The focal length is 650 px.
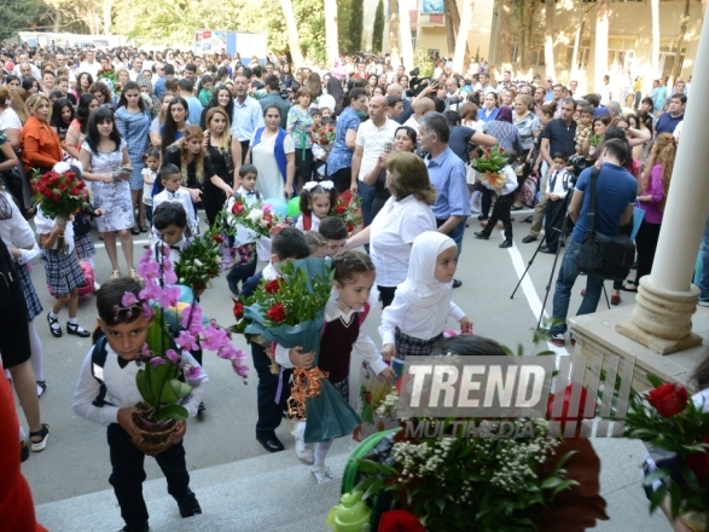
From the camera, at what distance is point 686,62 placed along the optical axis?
32.5m

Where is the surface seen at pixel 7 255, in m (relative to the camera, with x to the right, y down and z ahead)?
(-2.06, -0.06, 3.84)

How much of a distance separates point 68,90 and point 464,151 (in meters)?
8.16

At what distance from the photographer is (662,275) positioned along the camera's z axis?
456 cm

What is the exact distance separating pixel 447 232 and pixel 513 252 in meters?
3.35

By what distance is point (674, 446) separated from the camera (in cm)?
203

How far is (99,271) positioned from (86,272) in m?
1.28

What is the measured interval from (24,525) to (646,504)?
2995mm

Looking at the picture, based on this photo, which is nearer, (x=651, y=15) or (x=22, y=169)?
(x=22, y=169)

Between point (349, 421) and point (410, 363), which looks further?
point (349, 421)

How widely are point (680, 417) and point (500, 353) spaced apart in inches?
23.8

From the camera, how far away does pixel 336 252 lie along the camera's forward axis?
505cm

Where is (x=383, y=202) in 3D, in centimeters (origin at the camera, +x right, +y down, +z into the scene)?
(31, -69, 702)

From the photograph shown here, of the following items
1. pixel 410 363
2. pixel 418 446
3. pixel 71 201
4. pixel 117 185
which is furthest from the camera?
pixel 117 185

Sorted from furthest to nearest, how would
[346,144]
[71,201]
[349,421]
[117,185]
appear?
[346,144] → [117,185] → [71,201] → [349,421]

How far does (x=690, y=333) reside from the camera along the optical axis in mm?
4647

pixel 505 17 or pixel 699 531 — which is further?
pixel 505 17

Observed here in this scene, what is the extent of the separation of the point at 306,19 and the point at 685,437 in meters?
38.4

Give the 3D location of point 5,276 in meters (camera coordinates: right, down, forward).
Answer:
(-2.05, 0.06, 3.80)

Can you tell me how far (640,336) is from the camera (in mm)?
4650

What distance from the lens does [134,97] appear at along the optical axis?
28.1 ft

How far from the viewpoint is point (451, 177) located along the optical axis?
583 cm

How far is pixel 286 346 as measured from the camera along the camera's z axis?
347cm
